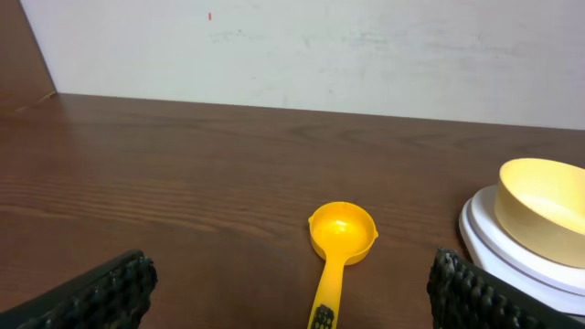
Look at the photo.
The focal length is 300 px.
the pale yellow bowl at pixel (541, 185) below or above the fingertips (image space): above
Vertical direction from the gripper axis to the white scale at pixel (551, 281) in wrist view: down
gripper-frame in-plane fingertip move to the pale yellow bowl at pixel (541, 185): right: 26.3 centimetres, then down: 8.6 centimetres
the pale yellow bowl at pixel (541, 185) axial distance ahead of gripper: 20.1 centimetres
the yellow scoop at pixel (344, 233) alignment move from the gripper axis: right: 5.2 centimetres, then down: 13.0 centimetres
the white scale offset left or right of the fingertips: right: 21.9 centimetres
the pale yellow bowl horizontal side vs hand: right
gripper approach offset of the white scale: 11.0 centimetres
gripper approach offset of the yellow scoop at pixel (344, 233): 17.8 centimetres
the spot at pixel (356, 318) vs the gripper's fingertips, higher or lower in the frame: lower
